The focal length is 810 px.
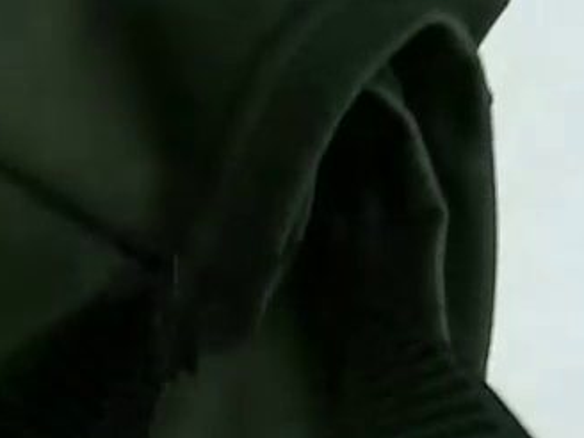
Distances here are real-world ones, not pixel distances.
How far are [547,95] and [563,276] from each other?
0.049 m

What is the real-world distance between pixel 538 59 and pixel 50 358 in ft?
0.555

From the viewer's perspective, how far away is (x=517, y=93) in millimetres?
227

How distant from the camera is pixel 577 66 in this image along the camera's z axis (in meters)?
0.230

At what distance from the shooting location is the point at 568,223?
0.750 ft

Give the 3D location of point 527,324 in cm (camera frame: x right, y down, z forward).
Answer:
(6.2, 2.8, 22.6)

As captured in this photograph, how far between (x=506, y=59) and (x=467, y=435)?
15.1 cm

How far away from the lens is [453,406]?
10.3cm

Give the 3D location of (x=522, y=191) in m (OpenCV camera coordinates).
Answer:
(0.062, -0.008, 0.227)

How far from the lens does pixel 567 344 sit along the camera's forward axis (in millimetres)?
228

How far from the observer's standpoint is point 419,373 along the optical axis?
110mm

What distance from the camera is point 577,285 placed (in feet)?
0.750

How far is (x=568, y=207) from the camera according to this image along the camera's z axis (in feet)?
0.750

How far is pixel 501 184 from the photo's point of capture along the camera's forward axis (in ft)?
0.741

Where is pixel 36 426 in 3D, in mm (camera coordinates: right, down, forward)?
(-30, 24, 94)
